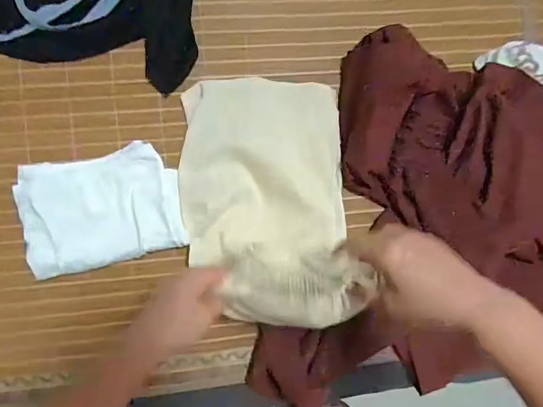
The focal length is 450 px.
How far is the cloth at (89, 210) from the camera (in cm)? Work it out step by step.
Opposite edges: (20, 223), (178, 189)
Physical size ≈ 21.9 cm
Apparent size = √((178 − 20)² + (223 − 189)²) = 162 px
Depth = focal length × physical size ÷ apparent size = 450 × 21.9 ÷ 162 = 60.8 cm
